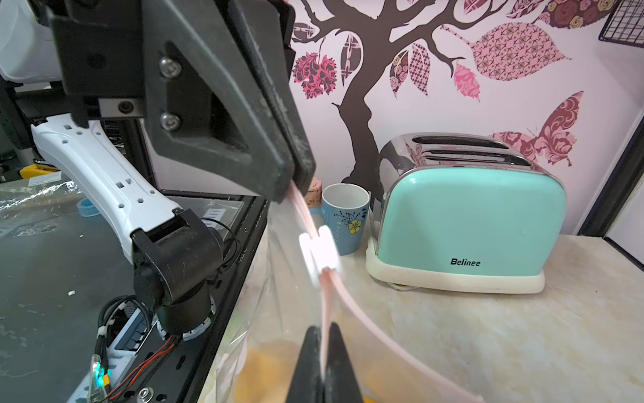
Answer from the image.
estimated depth of the strip near (323, 330): 8.8cm
estimated depth of the mug near (345, 218): 44.1cm
the spot at (48, 260) depth estimate: 45.6cm
the spot at (612, 35) z distance from camera: 41.4cm
estimated depth of the spot at (347, 130): 56.1cm
more distant: the spot at (582, 376) or the spot at (513, 40): the spot at (513, 40)
